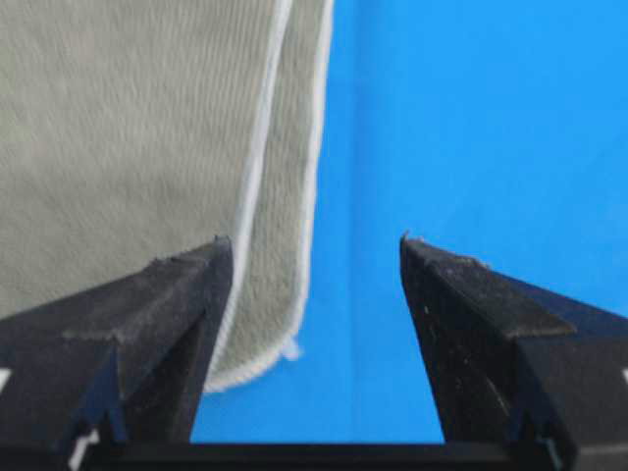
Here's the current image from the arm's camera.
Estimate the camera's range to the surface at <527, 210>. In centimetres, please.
Its depth is about 22.8 cm.
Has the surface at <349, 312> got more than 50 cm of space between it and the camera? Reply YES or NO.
NO
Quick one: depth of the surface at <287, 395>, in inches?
Close to 8.4 in.
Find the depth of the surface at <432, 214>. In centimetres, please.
Roughly 22.1 cm.
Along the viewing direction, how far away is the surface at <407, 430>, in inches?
Estimated at 8.8 in.
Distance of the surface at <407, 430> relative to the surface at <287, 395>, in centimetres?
It's about 4.6 cm.
